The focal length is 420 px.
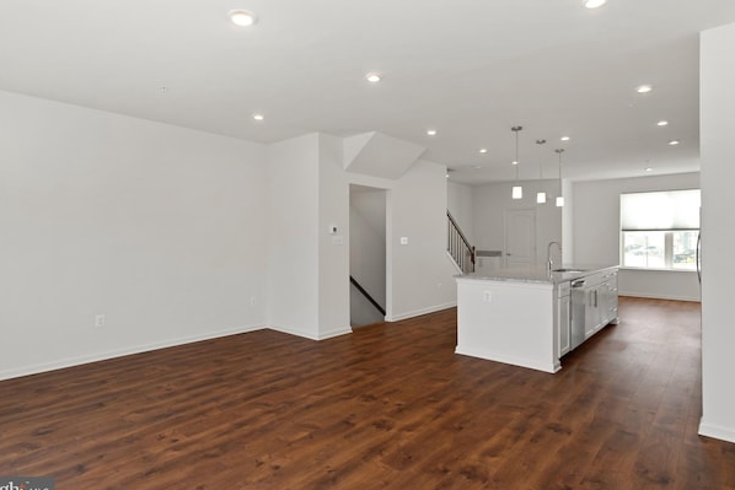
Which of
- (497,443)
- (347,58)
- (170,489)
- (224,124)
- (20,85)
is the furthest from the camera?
(224,124)

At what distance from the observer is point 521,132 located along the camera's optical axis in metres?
5.84

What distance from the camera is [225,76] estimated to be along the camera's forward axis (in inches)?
149

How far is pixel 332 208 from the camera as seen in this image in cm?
596

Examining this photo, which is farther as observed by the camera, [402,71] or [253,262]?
[253,262]

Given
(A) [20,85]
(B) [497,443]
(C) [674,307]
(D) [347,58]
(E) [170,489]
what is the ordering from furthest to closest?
(C) [674,307] > (A) [20,85] > (D) [347,58] > (B) [497,443] > (E) [170,489]

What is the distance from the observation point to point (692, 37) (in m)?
3.11

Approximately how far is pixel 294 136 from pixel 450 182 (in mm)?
5828

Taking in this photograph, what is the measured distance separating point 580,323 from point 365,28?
4389 mm

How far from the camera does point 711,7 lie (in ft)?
8.84

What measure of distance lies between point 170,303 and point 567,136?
602 centimetres

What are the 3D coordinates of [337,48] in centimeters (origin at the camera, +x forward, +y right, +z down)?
(323, -24, -153)

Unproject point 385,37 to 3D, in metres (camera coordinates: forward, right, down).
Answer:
(3.06, 0.13, -1.53)

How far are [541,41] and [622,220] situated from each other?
8385 mm

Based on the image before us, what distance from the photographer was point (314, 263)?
5817 millimetres

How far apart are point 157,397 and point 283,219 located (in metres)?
3.17

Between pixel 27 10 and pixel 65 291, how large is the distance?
297 centimetres

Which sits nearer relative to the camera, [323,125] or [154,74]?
[154,74]

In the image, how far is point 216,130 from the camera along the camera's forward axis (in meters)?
5.70

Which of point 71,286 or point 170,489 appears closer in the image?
point 170,489

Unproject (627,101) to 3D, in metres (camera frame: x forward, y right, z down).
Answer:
(4.55, 2.82, -1.56)

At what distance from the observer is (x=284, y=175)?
247 inches

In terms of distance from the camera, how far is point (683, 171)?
9091mm
